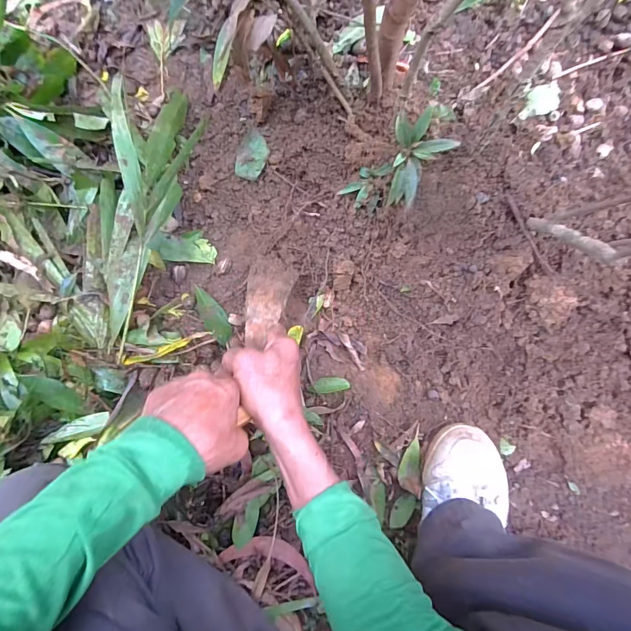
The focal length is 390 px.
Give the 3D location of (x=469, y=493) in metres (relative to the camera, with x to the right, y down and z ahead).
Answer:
(0.188, 0.217, 0.473)

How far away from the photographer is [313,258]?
0.566 m

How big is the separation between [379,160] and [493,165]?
0.139 meters

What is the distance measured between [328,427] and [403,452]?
0.104 meters

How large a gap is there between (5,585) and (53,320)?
35.5 centimetres

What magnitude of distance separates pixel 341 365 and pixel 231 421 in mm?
250

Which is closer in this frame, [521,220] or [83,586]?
[83,586]

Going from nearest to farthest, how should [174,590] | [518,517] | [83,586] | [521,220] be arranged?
[83,586]
[174,590]
[521,220]
[518,517]

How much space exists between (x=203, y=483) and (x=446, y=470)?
30.3 centimetres

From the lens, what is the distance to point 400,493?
526 millimetres

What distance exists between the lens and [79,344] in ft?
1.628

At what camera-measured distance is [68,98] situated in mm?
592

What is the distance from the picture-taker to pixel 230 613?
0.412 m

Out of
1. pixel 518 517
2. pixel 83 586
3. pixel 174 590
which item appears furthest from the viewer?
pixel 518 517

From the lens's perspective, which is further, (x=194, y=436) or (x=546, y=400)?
(x=546, y=400)

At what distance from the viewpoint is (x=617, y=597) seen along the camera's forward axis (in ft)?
0.833

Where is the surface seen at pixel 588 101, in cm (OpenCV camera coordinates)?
(36.5, -28.6, 51.8)

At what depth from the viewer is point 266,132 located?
1.866ft

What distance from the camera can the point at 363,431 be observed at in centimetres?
52.8

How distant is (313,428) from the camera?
1.723 ft

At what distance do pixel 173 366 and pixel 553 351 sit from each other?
0.491m

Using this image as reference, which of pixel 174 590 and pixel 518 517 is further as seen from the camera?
pixel 518 517

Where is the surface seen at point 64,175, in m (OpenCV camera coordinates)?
(-0.338, -0.188, 0.522)
